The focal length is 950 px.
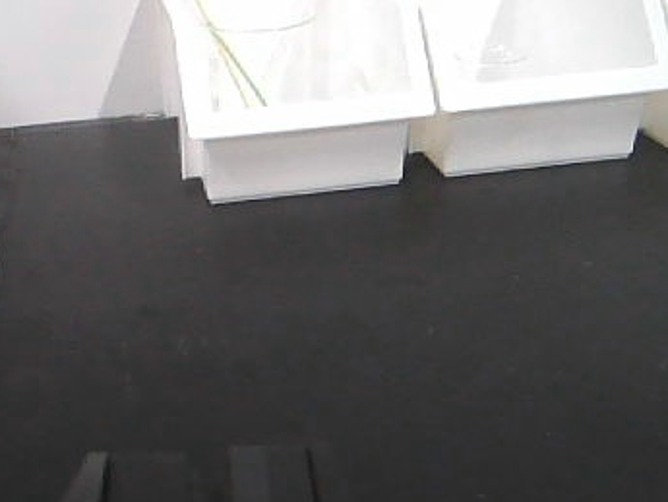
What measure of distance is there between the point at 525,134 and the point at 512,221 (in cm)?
8.6

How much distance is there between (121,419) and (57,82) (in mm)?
443

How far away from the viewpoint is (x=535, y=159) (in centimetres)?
67.1

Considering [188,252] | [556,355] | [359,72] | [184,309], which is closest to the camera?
[556,355]

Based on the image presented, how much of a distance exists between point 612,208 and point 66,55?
0.439 meters

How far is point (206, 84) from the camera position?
0.588 metres

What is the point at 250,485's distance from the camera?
0.101 meters

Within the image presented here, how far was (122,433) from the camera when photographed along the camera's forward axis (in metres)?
0.406

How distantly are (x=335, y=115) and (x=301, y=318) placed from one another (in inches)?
6.26

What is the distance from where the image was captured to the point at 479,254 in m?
0.559

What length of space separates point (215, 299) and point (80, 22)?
35.6 cm

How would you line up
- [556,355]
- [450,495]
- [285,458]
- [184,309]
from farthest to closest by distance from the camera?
[184,309], [556,355], [450,495], [285,458]

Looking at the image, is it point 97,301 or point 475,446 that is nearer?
point 475,446

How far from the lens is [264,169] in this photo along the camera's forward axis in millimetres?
621

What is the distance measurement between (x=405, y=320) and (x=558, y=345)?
73 mm

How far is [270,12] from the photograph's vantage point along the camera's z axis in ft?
2.569

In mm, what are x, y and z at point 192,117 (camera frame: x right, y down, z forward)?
(-86, -82, 581)

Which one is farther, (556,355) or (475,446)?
(556,355)

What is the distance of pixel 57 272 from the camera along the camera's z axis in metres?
0.542

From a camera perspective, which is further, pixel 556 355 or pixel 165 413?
pixel 556 355

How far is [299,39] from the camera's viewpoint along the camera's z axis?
79.2 centimetres

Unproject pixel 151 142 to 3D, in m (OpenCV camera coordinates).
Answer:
(-0.142, -0.085, 0.735)

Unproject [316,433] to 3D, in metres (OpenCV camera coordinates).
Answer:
(-0.007, 0.078, 0.409)
